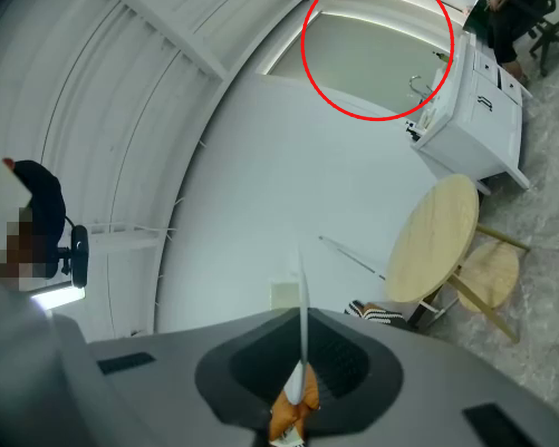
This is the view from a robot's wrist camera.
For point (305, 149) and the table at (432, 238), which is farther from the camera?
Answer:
Point (305, 149) lies farther out.
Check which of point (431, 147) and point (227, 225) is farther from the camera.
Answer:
Point (227, 225) is further.
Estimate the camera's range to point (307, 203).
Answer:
1.34 m.
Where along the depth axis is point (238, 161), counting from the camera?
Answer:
Depth: 1.54 m.
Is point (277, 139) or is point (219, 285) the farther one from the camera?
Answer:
Point (219, 285), I'd say.
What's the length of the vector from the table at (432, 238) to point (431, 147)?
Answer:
The distance is about 0.94 m.
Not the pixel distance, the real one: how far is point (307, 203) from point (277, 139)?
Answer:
Somewhere around 0.63 m.
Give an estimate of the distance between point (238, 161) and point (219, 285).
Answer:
Around 1.21 m, point to point.
